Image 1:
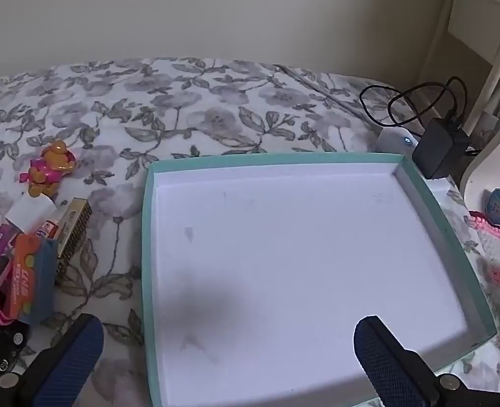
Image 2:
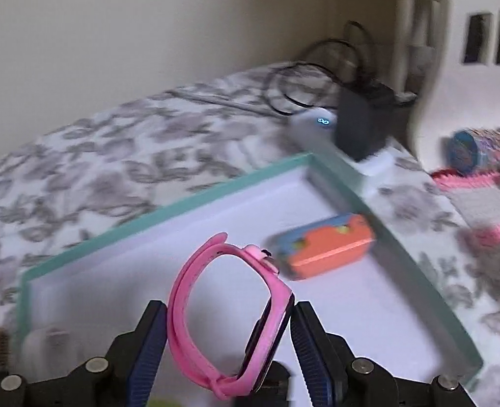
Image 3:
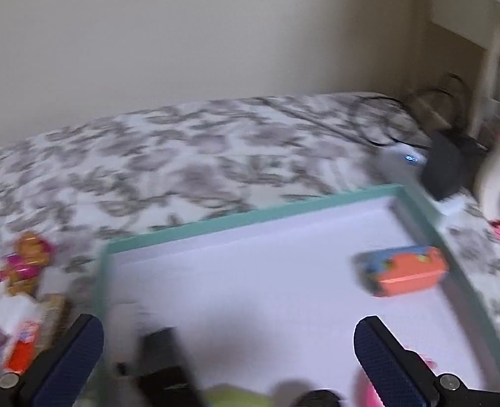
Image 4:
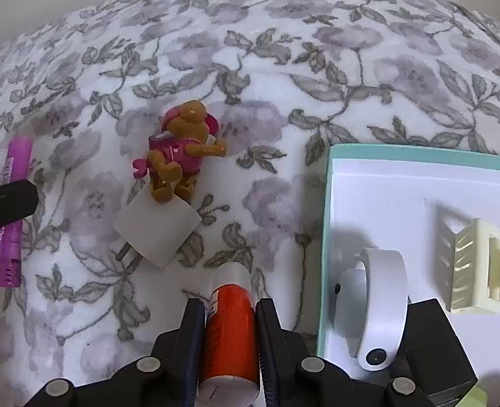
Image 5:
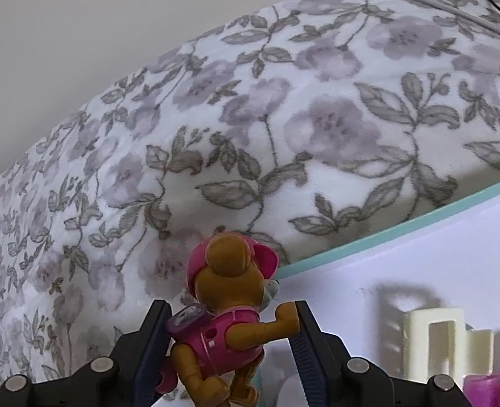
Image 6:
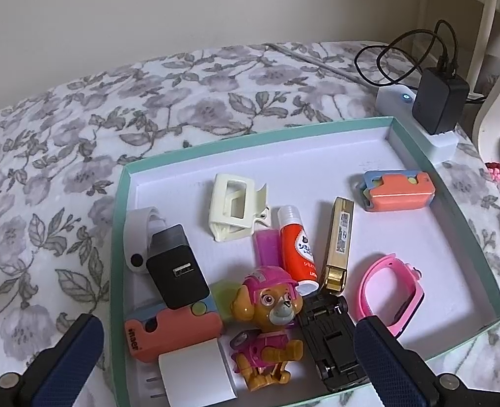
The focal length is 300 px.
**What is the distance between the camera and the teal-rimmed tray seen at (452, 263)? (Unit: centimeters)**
22.1

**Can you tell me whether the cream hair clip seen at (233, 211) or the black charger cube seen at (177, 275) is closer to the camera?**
black charger cube

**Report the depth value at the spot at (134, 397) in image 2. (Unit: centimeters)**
6.7

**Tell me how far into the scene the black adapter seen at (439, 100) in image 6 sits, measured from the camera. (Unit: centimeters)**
25.0

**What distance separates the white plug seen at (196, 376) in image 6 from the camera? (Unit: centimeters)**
16.4

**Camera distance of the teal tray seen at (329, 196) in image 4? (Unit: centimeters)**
16.4

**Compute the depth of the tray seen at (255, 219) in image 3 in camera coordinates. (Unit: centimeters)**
26.6

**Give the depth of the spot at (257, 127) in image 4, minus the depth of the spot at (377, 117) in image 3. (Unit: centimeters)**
-22.0

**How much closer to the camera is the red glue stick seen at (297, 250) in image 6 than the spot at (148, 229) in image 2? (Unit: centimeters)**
3.2

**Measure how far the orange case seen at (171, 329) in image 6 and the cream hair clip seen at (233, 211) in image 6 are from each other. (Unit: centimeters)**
10.3

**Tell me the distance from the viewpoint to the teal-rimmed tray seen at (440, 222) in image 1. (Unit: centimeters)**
28.2

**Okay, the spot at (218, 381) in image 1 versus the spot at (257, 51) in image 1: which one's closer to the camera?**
spot at (218, 381) in image 1

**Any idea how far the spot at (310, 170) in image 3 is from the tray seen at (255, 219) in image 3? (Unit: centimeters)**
11.7

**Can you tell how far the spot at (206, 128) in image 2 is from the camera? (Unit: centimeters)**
37.0

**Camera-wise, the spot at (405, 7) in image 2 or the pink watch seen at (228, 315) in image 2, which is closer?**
pink watch seen at (228, 315) in image 2

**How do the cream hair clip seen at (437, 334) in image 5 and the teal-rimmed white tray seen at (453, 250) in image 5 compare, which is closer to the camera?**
cream hair clip

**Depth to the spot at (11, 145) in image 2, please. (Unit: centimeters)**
42.4

